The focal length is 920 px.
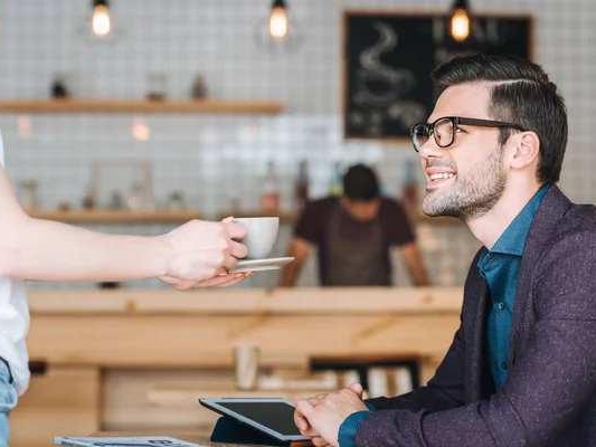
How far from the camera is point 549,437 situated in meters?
1.36

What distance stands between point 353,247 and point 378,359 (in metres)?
1.39

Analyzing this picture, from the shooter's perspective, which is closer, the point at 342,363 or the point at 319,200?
the point at 342,363

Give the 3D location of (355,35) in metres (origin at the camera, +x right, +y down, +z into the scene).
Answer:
(0.35, -1.16, 5.68)

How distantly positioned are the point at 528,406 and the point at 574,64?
4896mm

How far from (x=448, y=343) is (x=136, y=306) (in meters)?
1.26

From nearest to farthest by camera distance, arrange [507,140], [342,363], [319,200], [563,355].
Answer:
[563,355]
[507,140]
[342,363]
[319,200]

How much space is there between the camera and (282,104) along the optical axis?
5658 millimetres

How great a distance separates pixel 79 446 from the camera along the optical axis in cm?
136

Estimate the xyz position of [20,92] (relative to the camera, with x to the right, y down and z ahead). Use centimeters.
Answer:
(-169, -80, 564)

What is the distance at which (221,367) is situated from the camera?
12.1ft

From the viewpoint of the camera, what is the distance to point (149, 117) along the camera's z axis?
18.7 ft

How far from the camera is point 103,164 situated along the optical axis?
223 inches

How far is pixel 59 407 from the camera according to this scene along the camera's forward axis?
3.61m

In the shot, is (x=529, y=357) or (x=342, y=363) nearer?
(x=529, y=357)

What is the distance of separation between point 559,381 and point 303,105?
14.7ft

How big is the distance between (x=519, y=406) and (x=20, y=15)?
500cm

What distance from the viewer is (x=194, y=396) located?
2563mm

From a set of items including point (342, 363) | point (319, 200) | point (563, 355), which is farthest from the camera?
point (319, 200)

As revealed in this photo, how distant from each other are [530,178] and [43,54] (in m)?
4.49

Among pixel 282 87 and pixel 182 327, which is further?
pixel 282 87

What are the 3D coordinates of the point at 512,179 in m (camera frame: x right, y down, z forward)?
(0.40, -0.08, 1.73)

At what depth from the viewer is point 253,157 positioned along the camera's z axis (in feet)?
18.7
